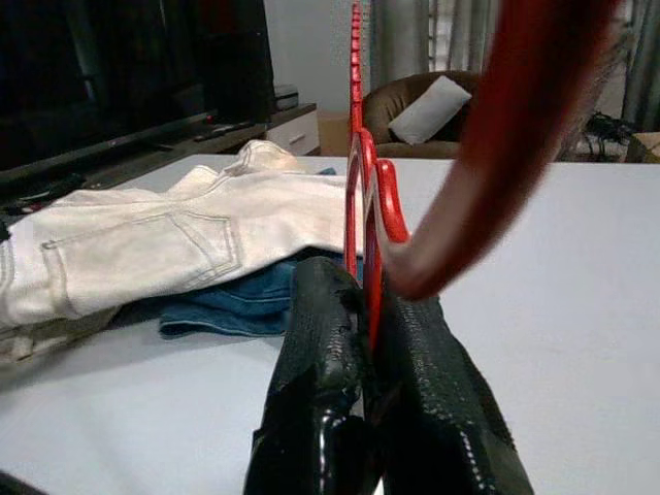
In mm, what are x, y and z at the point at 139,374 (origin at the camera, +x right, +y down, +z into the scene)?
(-144, 99, 314)

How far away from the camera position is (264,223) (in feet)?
1.291

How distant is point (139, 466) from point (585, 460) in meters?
0.249

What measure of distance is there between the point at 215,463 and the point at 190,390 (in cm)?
6.7

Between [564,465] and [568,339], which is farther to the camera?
[568,339]

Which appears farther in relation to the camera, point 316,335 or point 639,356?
point 639,356

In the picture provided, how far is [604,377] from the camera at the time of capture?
0.894ft

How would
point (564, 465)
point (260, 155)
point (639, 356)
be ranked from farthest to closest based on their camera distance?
point (260, 155), point (639, 356), point (564, 465)

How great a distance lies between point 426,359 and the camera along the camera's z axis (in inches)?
2.50

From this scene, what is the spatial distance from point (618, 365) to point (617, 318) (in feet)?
0.194

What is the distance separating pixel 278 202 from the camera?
1.544 ft

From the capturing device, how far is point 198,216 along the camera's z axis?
43.3 cm

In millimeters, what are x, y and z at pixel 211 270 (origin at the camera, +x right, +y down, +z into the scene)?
(-100, 24, 349)

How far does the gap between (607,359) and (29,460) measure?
37.9 cm

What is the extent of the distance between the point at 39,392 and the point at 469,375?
13.84 inches

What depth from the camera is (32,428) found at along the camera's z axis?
27.8cm

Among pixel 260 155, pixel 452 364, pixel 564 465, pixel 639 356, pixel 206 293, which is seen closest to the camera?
pixel 452 364

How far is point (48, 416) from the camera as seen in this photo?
0.287m

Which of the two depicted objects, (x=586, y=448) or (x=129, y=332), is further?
(x=129, y=332)

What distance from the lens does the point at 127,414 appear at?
281mm

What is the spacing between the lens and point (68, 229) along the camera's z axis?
42.0 cm

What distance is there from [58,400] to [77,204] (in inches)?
9.20

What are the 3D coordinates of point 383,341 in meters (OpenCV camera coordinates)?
(0.009, 0.017, 0.070)
